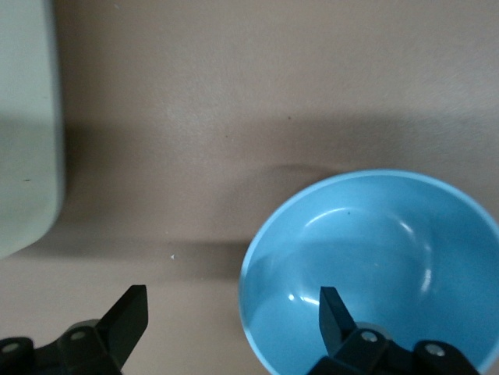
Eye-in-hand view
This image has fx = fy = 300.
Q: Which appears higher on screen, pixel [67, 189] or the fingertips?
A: pixel [67, 189]
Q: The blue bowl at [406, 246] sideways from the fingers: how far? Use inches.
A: 4.2 inches right
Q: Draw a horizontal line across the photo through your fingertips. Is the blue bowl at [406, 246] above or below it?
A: above
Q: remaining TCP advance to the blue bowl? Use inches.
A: roughly 1.0 inches
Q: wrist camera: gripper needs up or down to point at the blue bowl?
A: up
